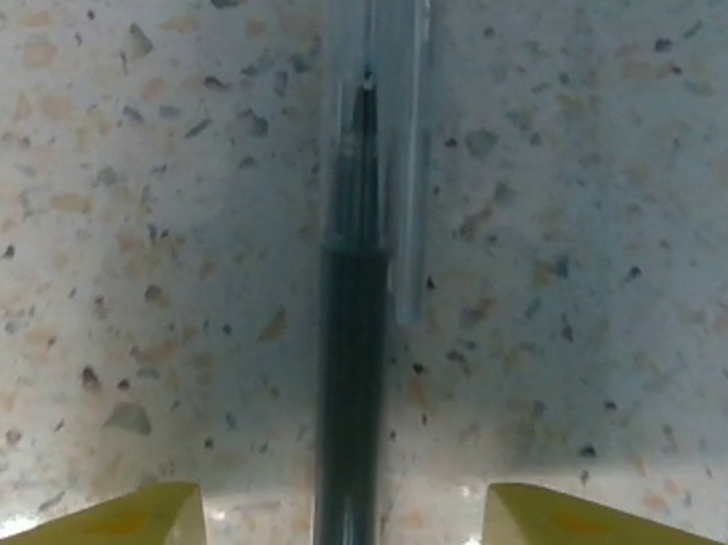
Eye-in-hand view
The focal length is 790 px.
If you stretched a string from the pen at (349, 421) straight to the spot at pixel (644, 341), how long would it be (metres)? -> 0.039 m
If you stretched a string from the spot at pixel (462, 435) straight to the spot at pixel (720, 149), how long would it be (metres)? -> 0.048 m
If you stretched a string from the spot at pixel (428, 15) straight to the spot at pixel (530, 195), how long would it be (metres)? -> 0.025 m
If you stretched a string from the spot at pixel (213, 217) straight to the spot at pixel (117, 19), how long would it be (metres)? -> 0.025 m
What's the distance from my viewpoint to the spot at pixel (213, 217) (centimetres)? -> 9.3 cm
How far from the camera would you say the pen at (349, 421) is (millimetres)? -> 99 mm
